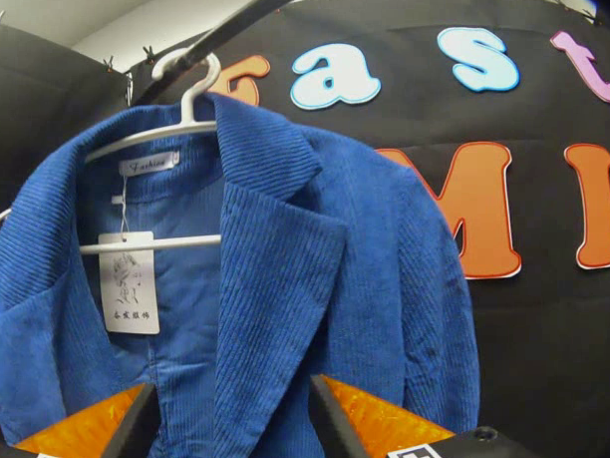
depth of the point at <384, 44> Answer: 73.9 cm
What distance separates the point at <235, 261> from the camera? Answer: 19.9 cm
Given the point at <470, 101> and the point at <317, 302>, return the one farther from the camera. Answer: the point at <470, 101>
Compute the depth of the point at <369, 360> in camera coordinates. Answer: 20.4 cm
